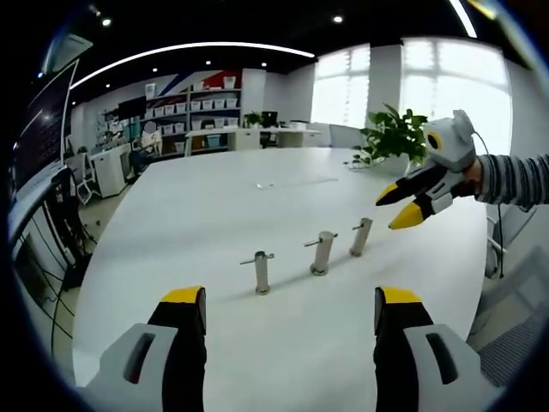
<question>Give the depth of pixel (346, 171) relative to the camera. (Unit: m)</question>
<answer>It's 0.76 metres away.</answer>
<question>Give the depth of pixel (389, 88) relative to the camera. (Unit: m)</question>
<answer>It's 2.02 metres away.</answer>
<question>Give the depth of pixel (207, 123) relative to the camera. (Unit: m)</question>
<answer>It's 4.12 metres away.</answer>
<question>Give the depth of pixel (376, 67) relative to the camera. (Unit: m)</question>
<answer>It's 2.05 metres away.</answer>
